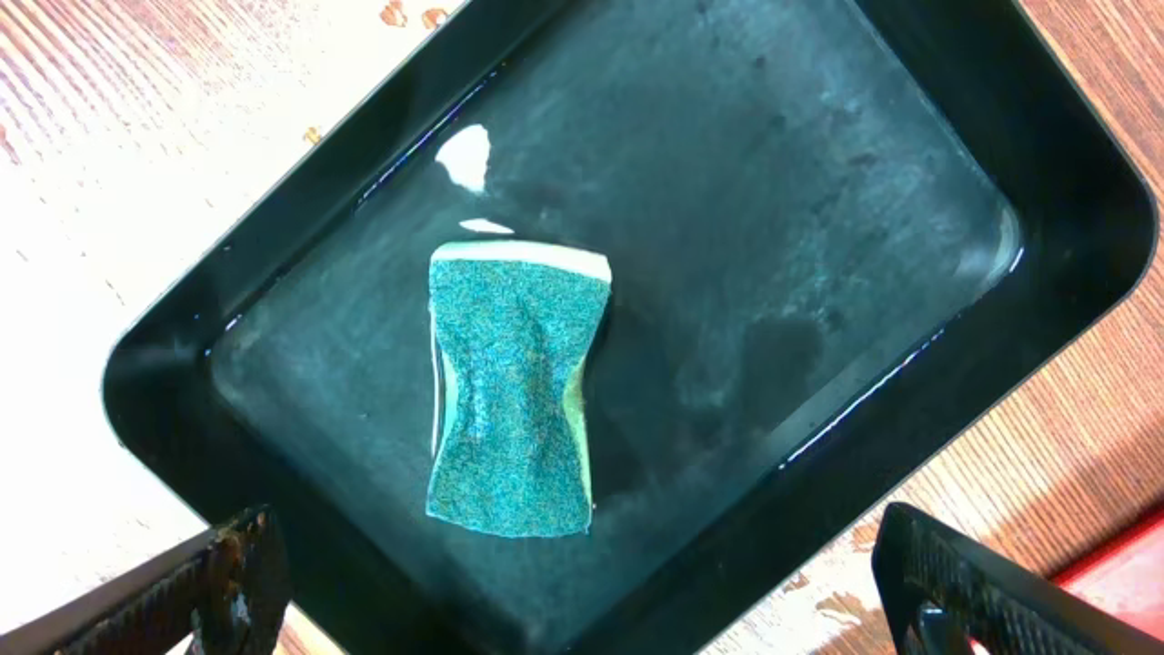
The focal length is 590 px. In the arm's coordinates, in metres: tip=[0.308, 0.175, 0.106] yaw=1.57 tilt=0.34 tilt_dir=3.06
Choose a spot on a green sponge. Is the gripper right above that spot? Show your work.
Green sponge: pixel (513, 399)
Where the gripper would land: (573, 412)
Offset right in the image ≈ -0.018 m
Offset up in the image ≈ 0.005 m
Image right, in the arm's axes = (cos(yaw), sin(yaw)) = (cos(1.57), sin(1.57)) = (0.001, 1.000)
Image up, in the arm's axes = (-sin(yaw), cos(yaw)) = (-1.000, 0.001)
Move = offset right * image right + offset up * image up = -0.018 * (0.001, 1.000) + 0.005 * (-1.000, 0.001) = (-0.005, -0.018) m
Target = tip + move = (0.308, 0.175) + (-0.005, -0.018) = (0.303, 0.157) m
Distance to move = sqrt((-0.005)^2 + (-0.018)^2) = 0.019 m
Lined up (within 0.02 m)? 0.019 < 0.02, so yes
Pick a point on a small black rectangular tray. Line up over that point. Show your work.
Small black rectangular tray: pixel (1019, 202)
Where the gripper would land: (573, 412)
Offset right in the image ≈ 0.156 m
Offset up in the image ≈ 0.066 m
Image right, in the arm's axes = (cos(yaw), sin(yaw)) = (cos(1.57), sin(1.57)) = (0.001, 1.000)
Image up, in the arm's axes = (-sin(yaw), cos(yaw)) = (-1.000, 0.001)
Move = offset right * image right + offset up * image up = 0.156 * (0.001, 1.000) + 0.066 * (-1.000, 0.001) = (-0.066, 0.156) m
Target = tip + move = (0.308, 0.175) + (-0.066, 0.156) = (0.242, 0.331) m
Distance to move = sqrt((-0.066)^2 + 0.156^2) = 0.169 m
Lined up before the move (within 0.02 m)? 0.169 >= 0.02, so no
